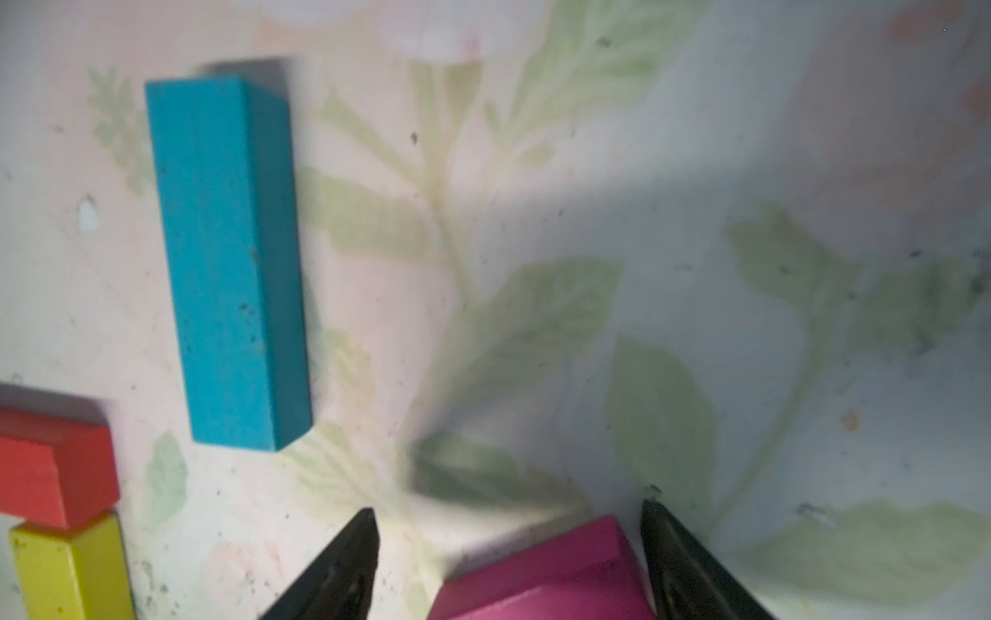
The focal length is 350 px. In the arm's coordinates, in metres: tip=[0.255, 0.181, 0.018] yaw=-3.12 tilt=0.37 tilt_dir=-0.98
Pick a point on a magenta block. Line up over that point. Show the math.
Magenta block: pixel (542, 568)
Going straight down, the gripper lands at: (504, 501)
Error right in the picture ≈ 0.013 m
Error up in the picture ≈ -0.012 m
Picture right, in the arm's axes = (cos(yaw), sin(yaw)) = (cos(-3.12), sin(-3.12)) = (-1.000, -0.022)
Picture up, in the arm's axes = (-sin(yaw), cos(yaw)) = (0.022, -1.000)
Move = error right × picture right + error up × picture up = 0.013 × (-1.000, -0.022) + (-0.012) × (0.022, -1.000) = (-0.013, 0.012) m
Goal = tip + move = (0.255, 0.181) + (-0.013, 0.012) = (0.242, 0.193) m
Distance to move = √((-0.013)² + 0.012²) = 0.018 m
Lined up already (within 0.02 m)? 0.018 < 0.02, so yes
